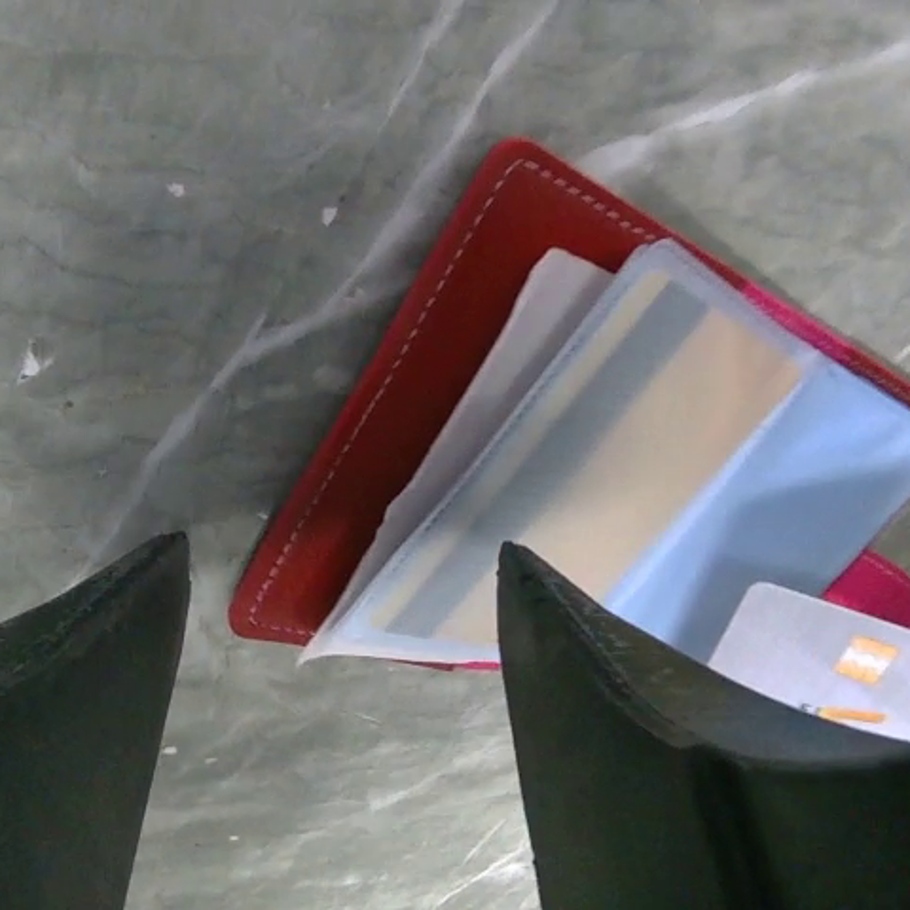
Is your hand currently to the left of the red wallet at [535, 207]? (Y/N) Y
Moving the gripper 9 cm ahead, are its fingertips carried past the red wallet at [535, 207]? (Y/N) Y
